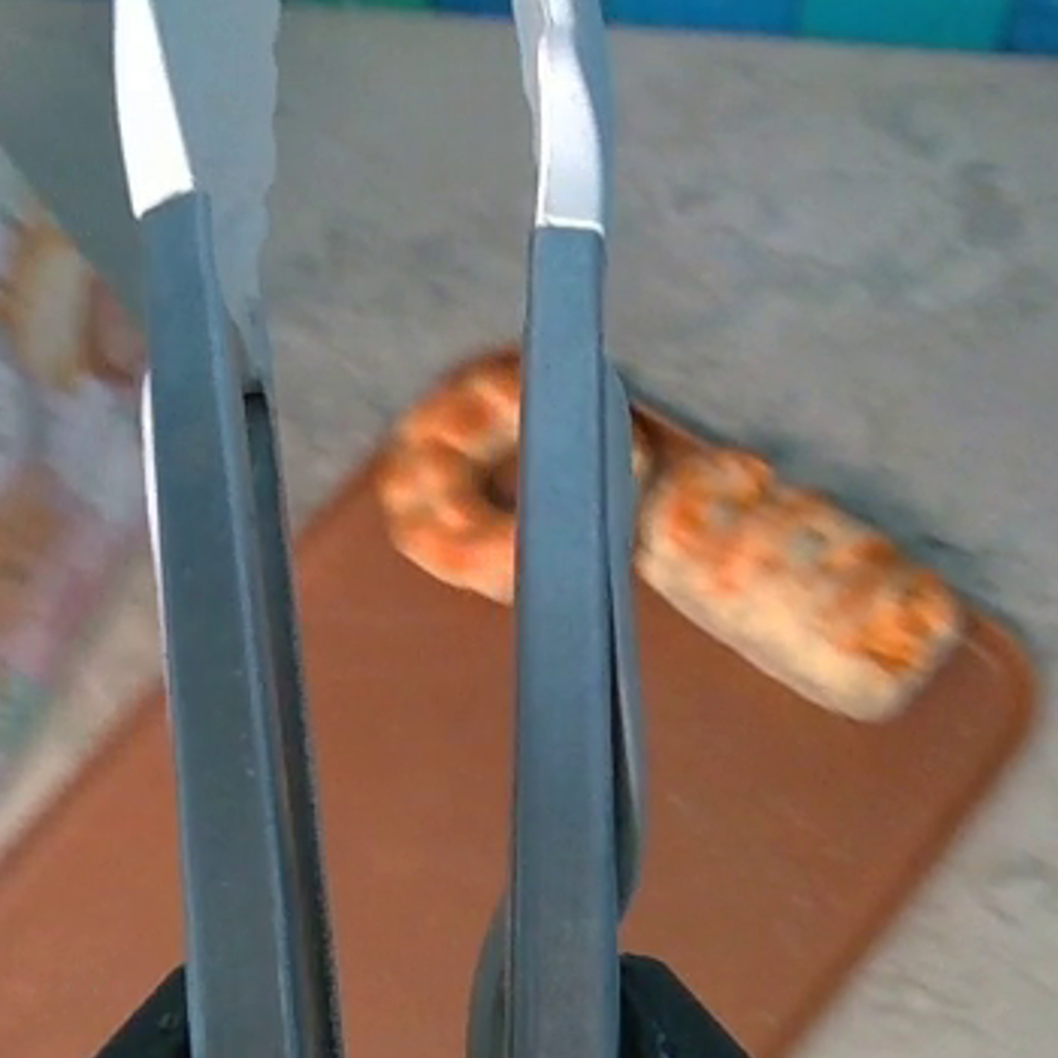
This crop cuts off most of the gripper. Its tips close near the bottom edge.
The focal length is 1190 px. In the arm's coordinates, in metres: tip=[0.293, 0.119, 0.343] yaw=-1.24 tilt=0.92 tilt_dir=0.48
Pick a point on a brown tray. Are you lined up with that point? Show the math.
Brown tray: pixel (799, 820)
Where the gripper would land if lowered straight down: (417, 1019)
Error right in the image: about 0.073 m
Error up in the image: about 0.098 m
Image right, in the arm's axes = (cos(yaw), sin(yaw)) = (cos(-1.24), sin(-1.24)) = (0.325, -0.946)
Image up, in the arm's axes = (-sin(yaw), cos(yaw)) = (0.946, 0.325)
Move = error right * image right + error up * image up = 0.073 * (0.325, -0.946) + 0.098 * (0.946, 0.325) = (0.116, -0.037) m
New position = tip + move = (0.293, 0.119) + (0.116, -0.037) = (0.409, 0.082) m
Distance to move = sqrt(0.116^2 + (-0.037)^2) = 0.122 m
Lined up (within 0.02 m)? 0.122 >= 0.02, so no
